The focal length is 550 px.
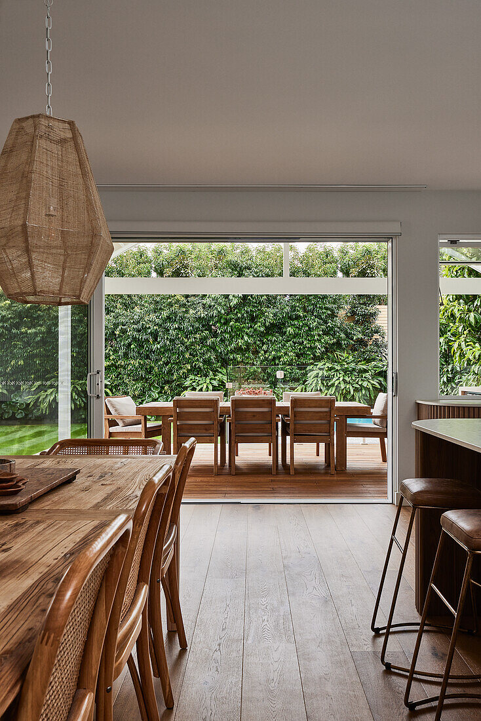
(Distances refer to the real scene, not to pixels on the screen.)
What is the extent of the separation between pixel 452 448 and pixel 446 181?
112 inches

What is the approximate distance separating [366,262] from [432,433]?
7.15 meters

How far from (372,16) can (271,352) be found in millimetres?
6798

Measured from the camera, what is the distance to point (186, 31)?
8.34ft

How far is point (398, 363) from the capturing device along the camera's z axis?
4.82m

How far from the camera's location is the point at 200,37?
258cm

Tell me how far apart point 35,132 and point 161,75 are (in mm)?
1393

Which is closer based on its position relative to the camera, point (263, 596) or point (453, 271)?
point (263, 596)

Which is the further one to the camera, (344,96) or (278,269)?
(278,269)

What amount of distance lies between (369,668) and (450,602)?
0.69 meters

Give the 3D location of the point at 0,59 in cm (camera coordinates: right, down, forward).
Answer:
(-120, -151, 277)

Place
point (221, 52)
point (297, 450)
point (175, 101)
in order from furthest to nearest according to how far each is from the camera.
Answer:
point (297, 450) > point (175, 101) > point (221, 52)

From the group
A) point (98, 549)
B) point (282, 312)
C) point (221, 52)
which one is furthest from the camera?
point (282, 312)

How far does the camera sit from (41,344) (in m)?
4.15

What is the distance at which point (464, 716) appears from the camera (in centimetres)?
184

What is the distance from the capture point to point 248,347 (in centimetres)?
914

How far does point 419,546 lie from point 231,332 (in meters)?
6.72

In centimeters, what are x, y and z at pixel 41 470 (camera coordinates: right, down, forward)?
(-76, 42, 210)

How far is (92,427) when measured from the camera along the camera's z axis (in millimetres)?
4781

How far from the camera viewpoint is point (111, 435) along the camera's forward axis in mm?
6422

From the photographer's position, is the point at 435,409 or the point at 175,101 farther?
the point at 435,409

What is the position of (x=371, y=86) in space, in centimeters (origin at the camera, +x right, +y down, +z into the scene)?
(73, -152, 307)

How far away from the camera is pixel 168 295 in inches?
355
